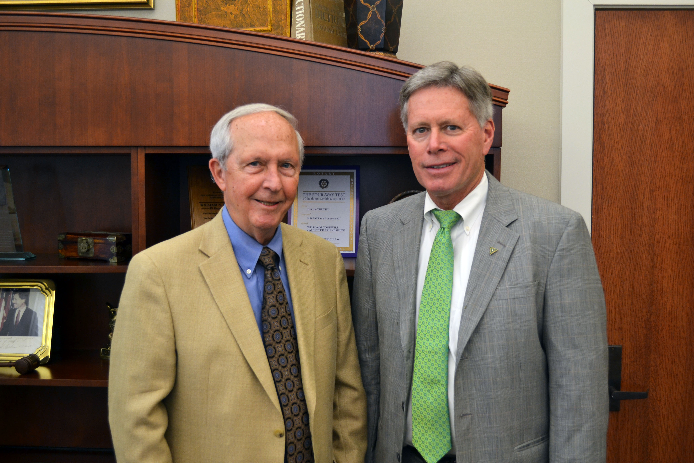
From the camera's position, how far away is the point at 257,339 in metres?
1.20

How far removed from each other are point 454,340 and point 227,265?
620 mm

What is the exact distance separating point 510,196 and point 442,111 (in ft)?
1.00

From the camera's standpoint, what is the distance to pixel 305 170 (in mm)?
1922

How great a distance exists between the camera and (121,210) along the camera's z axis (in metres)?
2.01

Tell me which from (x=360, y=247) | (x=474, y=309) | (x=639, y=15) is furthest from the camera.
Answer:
(x=639, y=15)

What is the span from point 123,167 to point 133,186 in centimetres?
42

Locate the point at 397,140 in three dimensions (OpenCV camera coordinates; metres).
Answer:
(0.17, -0.31, 1.62)

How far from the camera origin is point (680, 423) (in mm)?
1880

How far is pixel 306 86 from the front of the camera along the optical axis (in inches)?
63.7

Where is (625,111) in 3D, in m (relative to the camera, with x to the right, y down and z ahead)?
(1.08, -0.47, 1.86)

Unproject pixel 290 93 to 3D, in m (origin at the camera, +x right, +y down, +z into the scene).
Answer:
(-0.19, -0.46, 1.62)

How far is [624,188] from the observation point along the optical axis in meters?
1.87

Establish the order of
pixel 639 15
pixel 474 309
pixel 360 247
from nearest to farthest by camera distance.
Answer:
pixel 474 309 < pixel 360 247 < pixel 639 15

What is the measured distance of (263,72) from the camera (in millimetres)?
1614

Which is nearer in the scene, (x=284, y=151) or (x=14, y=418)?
(x=284, y=151)

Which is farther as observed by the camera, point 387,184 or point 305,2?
point 387,184

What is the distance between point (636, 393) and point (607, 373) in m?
0.70

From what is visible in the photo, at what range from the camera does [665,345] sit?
1872 mm

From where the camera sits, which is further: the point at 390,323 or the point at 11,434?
the point at 11,434

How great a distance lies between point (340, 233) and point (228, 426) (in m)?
0.90

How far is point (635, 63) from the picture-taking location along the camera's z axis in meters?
1.85

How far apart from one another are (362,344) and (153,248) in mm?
662
